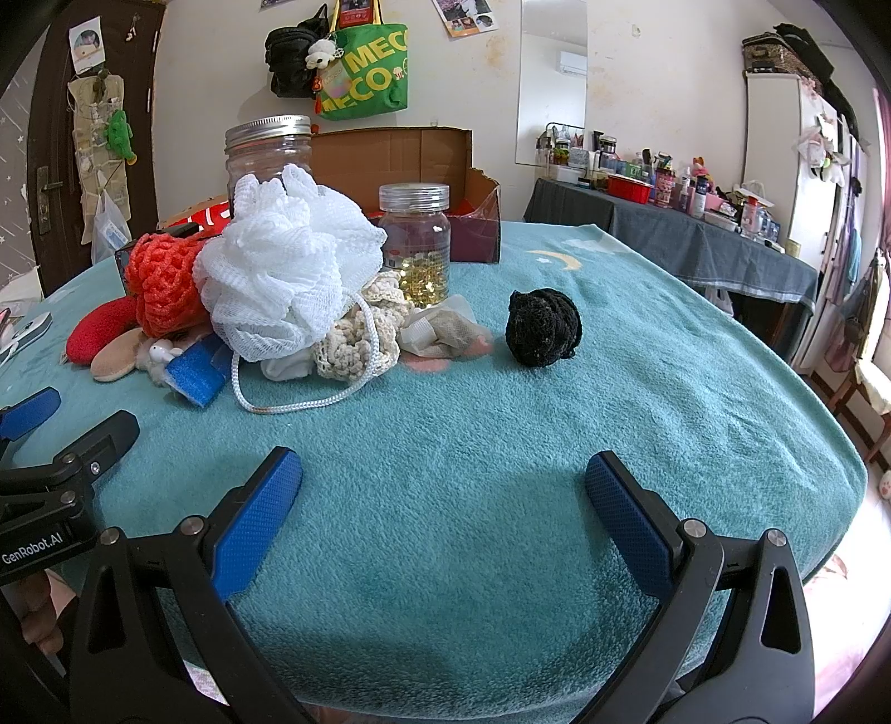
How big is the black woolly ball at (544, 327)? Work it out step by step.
True span ≈ 3.8 cm
Opposite edges: (544, 288), (544, 366)
Span in the image = 366 - 288 = 78 px
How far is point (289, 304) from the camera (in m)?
0.117
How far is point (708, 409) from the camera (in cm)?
13.3
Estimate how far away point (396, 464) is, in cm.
11.3
